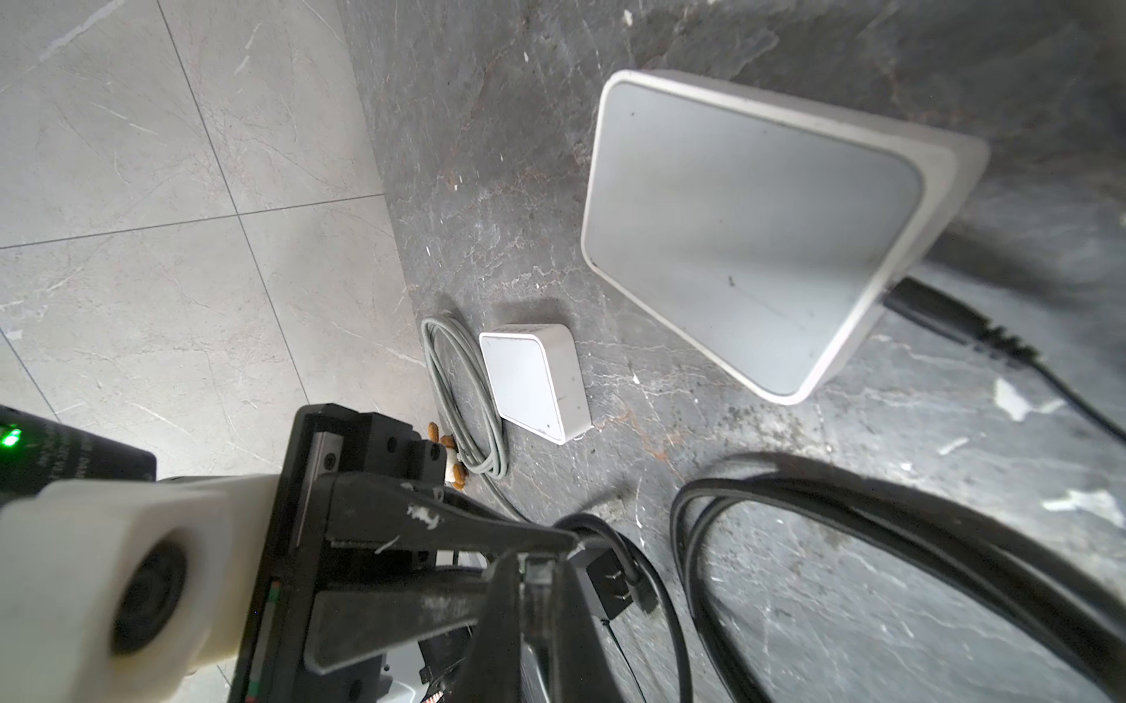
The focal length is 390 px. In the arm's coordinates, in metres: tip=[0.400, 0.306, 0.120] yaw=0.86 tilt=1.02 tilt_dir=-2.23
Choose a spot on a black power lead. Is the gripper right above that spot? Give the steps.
Black power lead: at (921, 303)
Where the gripper would land: (782, 420)
Offset right in the picture: about 0.025 m
Offset up in the picture: about 0.056 m
Picture right, in the arm's axes = (cos(yaw), sin(yaw)) = (cos(0.86), sin(0.86)) = (0.652, 0.758)
Picture up, in the arm's axes = (-sin(yaw), cos(yaw)) = (-0.758, 0.652)
Move = offset right * picture right + offset up * picture up = 0.025 * (0.652, 0.758) + 0.056 * (-0.758, 0.652) = (-0.026, 0.055) m
Target = tip + move = (0.400, 0.306) + (-0.026, 0.055) = (0.374, 0.361) m
Distance to move = sqrt((-0.026)^2 + 0.055^2) = 0.061 m
Lined up (within 0.02 m)? 0.061 >= 0.02, so no
